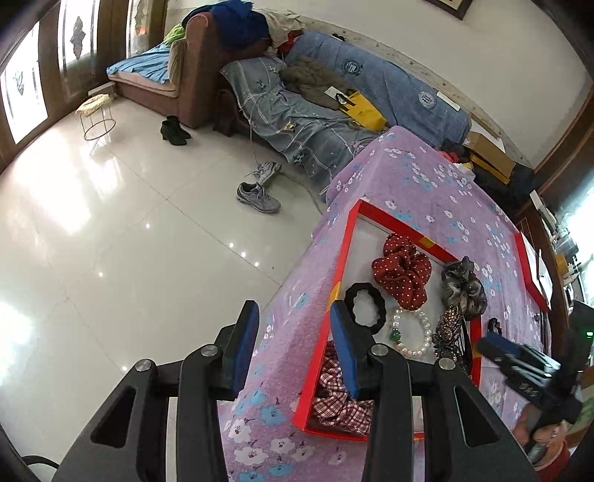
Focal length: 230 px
### How far is the surface at (239, 194) from where the picture was taken in centimeters?
Approximately 119.1 centimeters.

### Which sits in front relative to the camera, the surface at (212, 152) or the surface at (466, 308)?
the surface at (466, 308)

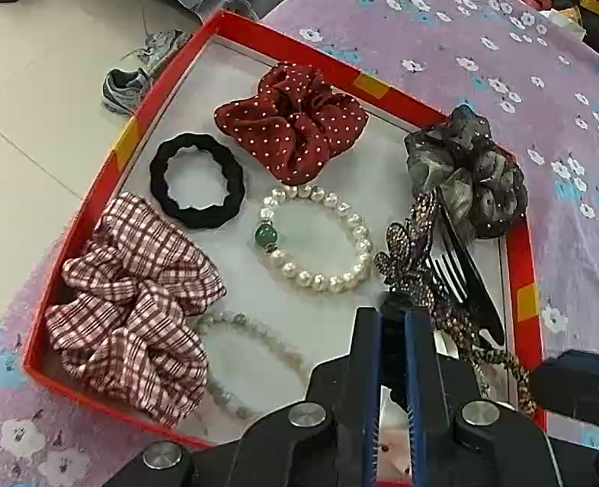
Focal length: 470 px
### How far is the surface at (485, 237) from where the picture was taken in centimeters?
Approximately 30.1 centimeters.

### Which sits in front relative to the camera, the surface at (46, 111) or the surface at (444, 413)?
the surface at (444, 413)

